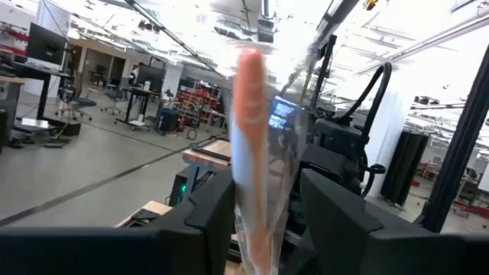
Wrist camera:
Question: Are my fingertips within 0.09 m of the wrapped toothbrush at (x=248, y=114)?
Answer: Yes.

